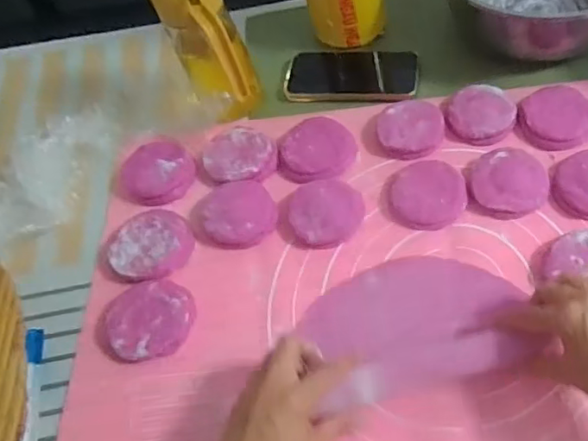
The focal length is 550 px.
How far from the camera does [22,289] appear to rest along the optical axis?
62.6 cm

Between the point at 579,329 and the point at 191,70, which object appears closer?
the point at 579,329

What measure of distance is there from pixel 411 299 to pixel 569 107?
281mm

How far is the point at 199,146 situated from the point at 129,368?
0.823ft

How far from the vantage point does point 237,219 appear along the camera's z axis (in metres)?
0.586

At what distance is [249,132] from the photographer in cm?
65.4

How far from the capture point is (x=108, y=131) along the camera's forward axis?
71.8 centimetres

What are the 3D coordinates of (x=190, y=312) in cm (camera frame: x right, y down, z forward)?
(-9.0, 8.8, 55.2)

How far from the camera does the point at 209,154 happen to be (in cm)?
64.9

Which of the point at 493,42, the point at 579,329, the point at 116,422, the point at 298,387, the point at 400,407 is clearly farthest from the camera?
the point at 493,42

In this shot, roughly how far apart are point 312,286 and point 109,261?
19.9cm

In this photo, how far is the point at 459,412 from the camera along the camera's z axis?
0.435 metres

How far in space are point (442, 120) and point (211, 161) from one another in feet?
0.836

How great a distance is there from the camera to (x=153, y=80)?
77.2 centimetres

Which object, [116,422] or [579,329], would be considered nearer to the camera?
[579,329]

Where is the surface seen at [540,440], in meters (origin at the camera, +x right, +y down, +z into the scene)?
(0.199, 0.180, 0.410)

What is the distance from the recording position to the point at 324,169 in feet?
1.986

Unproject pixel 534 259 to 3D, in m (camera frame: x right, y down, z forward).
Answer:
(0.230, 0.037, 0.492)

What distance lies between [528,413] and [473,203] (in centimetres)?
21.1

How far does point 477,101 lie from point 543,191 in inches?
5.35

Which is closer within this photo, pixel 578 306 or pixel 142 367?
pixel 578 306

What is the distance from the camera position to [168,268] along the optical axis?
588 millimetres

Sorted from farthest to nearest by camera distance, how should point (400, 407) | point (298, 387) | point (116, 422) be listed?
point (116, 422)
point (400, 407)
point (298, 387)
